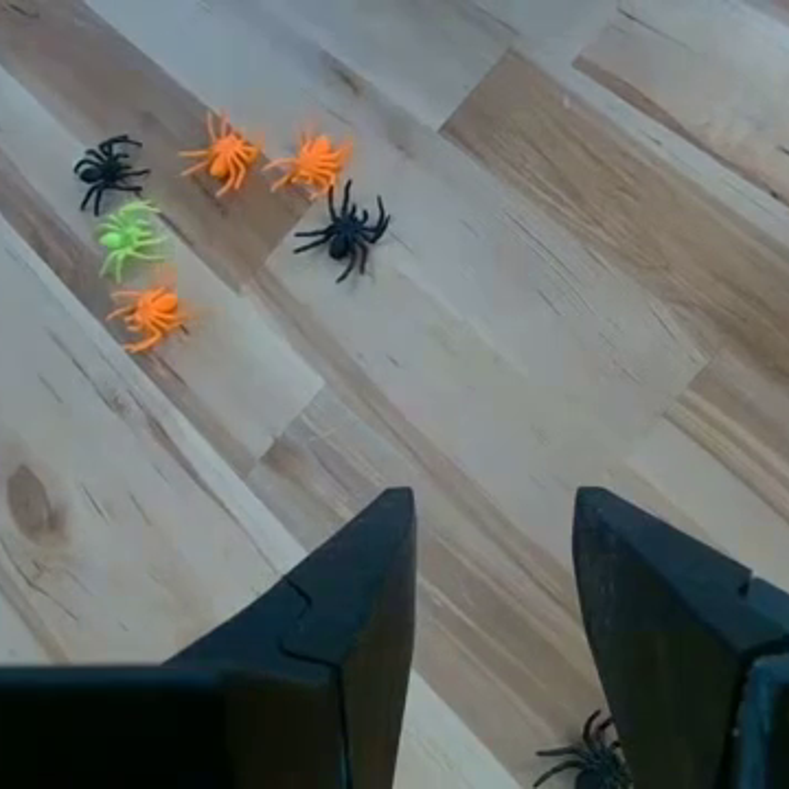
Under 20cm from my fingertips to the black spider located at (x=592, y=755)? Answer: yes
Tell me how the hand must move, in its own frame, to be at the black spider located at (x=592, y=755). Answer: right by 3.2cm; down by 10.6cm; forward by 5.4cm
